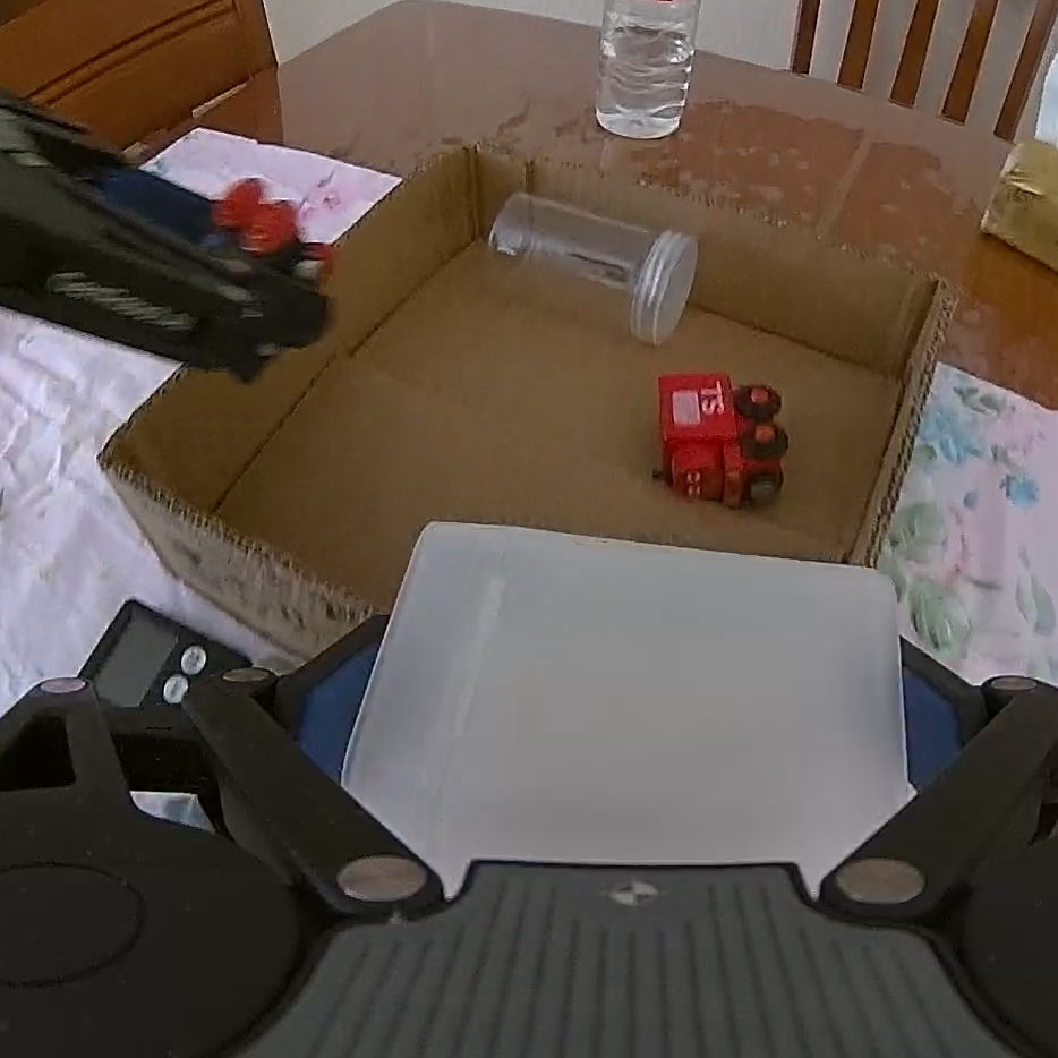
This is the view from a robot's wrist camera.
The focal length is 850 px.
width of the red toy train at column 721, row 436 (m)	0.048
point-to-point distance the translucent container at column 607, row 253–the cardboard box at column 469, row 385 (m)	0.085
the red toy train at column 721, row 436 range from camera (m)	0.319
